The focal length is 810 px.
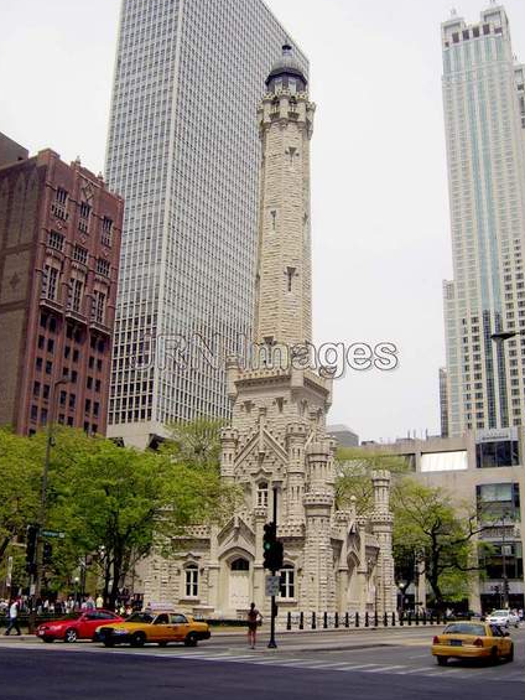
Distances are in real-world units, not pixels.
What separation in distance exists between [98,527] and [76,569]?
15.6 metres

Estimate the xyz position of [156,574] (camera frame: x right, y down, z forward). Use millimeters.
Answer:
(-8343, 17665, 63490)

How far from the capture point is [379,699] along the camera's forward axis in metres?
17.5

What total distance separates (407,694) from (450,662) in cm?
1139

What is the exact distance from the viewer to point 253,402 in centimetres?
6674

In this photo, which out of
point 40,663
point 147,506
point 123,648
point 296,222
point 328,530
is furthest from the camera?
point 296,222

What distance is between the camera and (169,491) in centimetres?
5120

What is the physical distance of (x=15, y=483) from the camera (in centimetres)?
5589

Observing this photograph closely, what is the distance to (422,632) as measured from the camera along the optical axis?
2183 inches

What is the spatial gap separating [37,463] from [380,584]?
31271mm

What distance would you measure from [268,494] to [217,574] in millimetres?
7253

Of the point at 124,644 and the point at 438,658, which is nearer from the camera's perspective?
the point at 438,658

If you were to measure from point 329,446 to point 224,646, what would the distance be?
3067 centimetres

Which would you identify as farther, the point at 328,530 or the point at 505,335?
the point at 328,530

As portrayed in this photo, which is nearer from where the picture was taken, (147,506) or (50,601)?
(147,506)

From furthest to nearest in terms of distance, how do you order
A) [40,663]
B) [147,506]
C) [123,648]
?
[147,506]
[123,648]
[40,663]

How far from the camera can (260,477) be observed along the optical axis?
210ft

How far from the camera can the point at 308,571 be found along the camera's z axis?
191ft

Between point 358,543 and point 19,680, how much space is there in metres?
49.9

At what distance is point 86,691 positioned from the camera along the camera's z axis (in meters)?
17.2

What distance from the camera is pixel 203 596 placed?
201 ft

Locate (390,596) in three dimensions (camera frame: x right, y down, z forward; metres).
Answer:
(11.16, 21.46, 70.07)

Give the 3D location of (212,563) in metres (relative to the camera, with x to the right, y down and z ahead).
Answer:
(-3.80, 16.15, 61.08)
